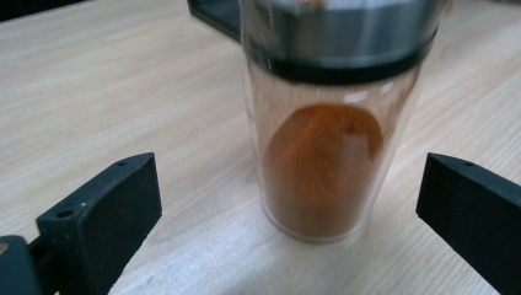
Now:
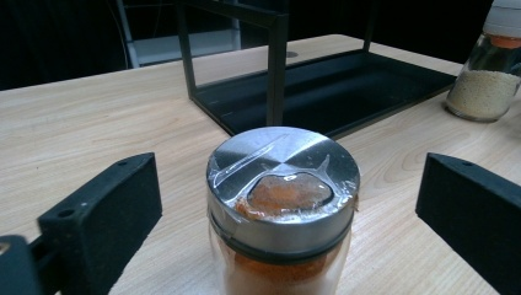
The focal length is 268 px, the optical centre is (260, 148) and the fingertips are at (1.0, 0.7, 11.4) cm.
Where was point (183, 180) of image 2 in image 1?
[198, 90]
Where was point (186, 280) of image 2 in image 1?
[216, 180]
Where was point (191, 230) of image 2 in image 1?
[214, 134]
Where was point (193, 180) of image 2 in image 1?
[209, 89]
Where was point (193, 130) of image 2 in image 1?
[200, 44]
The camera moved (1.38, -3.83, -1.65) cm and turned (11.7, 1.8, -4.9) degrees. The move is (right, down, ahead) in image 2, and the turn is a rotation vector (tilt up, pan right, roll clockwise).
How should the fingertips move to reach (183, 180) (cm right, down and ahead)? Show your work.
Match in image 1: (198, 90)
Lens distortion: small
With the camera's turn undone = (198, 90) rotated by (-11.7, -1.8, 4.9) degrees = (193, 140)
Disparity in y = 140 - 180 = -40 px
Pixels from centre = 140 - 148 = -8 px
Depth = (focal length * move down - pixels from centre * move ahead) / disparity = (268 * (-3.83) - (-8) * (-1.65)) / (-40) = (-1026.44 - 13.2) / (-40) = -1039.64 / (-40) = 26.0 cm
Right of the camera = (x - centre x) * depth / focal length = (183 - 260) * 26.0 / 268 = -7.5 cm
Down from the camera = (y - centre y) * depth / focal length = (180 - 148) * 26.0 / 268 = 3.1 cm
Offset = (right, down, depth) - fingertips = (-7.5, 3.1, 26.0) - (1.0, 0.7, 11.4) = (-8.5, 2.4, 14.6) cm
Would closing now pinch that exact spot? no
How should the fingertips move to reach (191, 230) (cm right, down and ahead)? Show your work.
Match in image 1: (214, 134)
Lens distortion: small
With the camera's turn undone = (214, 134) rotated by (-11.7, -1.8, 4.9) degrees = (204, 185)
Disparity in y = 185 - 230 = -45 px
Pixels from centre = 185 - 148 = 37 px
Depth = (focal length * move down - pixels from centre * move ahead) / disparity = (268 * (-3.83) - 37 * (-1.65)) / (-45) = (-1026.44 - (-61.05)) / (-45) = -965.39 / (-45) = 21.5 cm
Right of the camera = (x - centre x) * depth / focal length = (191 - 260) * 21.5 / 268 = -5.5 cm
Down from the camera = (y - centre y) * depth / focal length = (230 - 148) * 21.5 / 268 = 6.6 cm
Offset = (right, down, depth) - fingertips = (-5.5, 6.6, 21.5) - (1.0, 0.7, 11.4) = (-6.5, 5.9, 10.1) cm
Would closing now pinch that exact spot? no
